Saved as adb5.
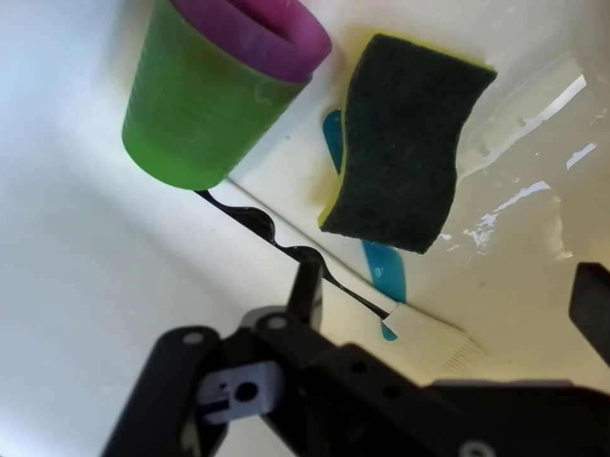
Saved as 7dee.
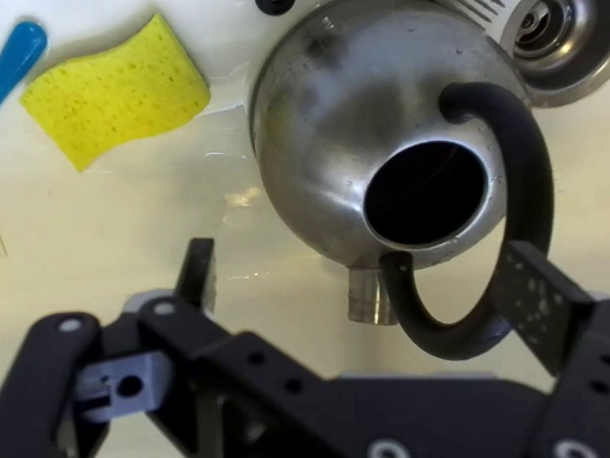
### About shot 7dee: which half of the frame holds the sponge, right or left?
Left

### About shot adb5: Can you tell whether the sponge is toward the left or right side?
Right

